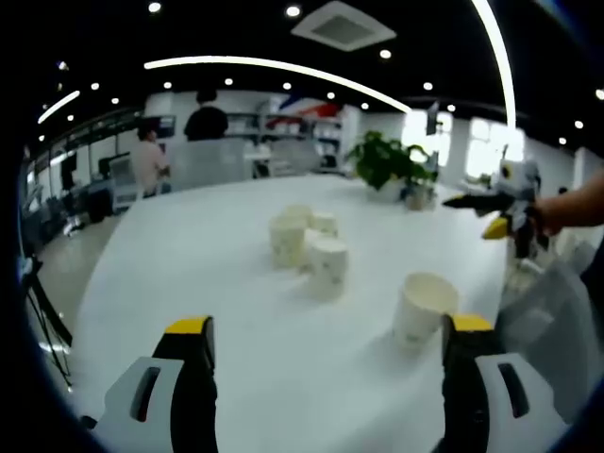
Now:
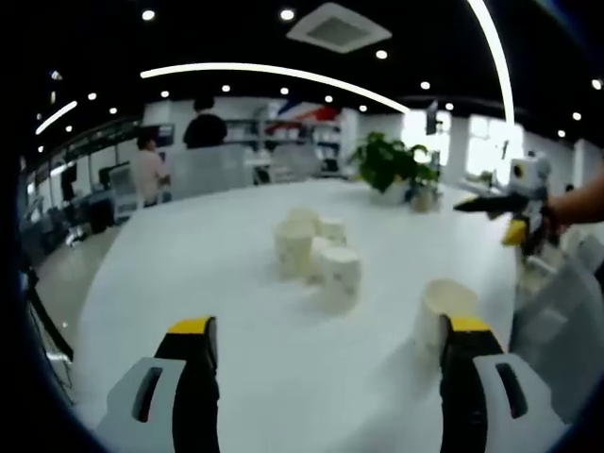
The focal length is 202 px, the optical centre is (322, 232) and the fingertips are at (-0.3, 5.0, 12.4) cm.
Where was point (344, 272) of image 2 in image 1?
[332, 261]
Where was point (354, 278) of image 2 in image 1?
[341, 268]
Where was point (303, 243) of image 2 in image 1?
[296, 236]
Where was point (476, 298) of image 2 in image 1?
[457, 293]
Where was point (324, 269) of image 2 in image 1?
[314, 259]
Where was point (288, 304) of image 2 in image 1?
[281, 294]
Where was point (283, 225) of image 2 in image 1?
[278, 219]
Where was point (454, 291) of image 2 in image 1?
[435, 284]
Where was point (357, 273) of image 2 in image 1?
[344, 263]
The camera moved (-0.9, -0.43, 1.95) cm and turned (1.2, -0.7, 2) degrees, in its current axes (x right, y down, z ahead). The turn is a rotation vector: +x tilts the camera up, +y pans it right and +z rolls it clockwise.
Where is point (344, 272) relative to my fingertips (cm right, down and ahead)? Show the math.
In image 1: (332, 261)
Lens distortion: small
Corrected for the turn = (332, 261) rotated by (-1.2, 0.7, -2) degrees = (336, 265)
Shift in x = 336 - 344 = -8 px, too small to triangulate
Depth: about 24.7 cm
Right of the camera = (x - centre x) * depth / focal length = (344 - 322) * 24.7 / 202 = 2.7 cm
Down from the camera = (y - centre y) * depth / focal length = (272 - 232) * 24.7 / 202 = 4.9 cm
Offset = (right, down, depth) - fingertips = (2.7, 4.9, 24.7) - (-0.3, 5.0, 12.4) = (3.0, -0.1, 12.3) cm
Is that point where the fingertips would close? no
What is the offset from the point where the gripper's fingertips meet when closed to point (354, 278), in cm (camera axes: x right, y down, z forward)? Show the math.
In image 1: (341, 268)
Lens distortion: small
Corrected for the turn = (341, 268) rotated by (-1.2, 0.7, -2) degrees = (345, 272)
Shift in x = 345 - 354 = -9 px, too small to triangulate
Depth: about 25.7 cm
Right of the camera: about 4.1 cm
Down from the camera: about 6.1 cm
Offset = (right, down, depth) - fingertips = (4.1, 6.1, 25.7) - (-0.3, 5.0, 12.4) = (4.4, 1.1, 13.3) cm
Is that point where the fingertips would close? no
